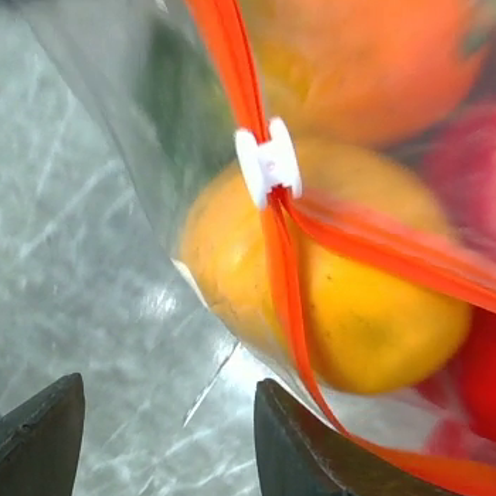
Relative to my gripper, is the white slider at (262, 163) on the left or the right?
Right, that's it.
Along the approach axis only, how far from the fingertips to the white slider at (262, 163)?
1.4 centimeters more.
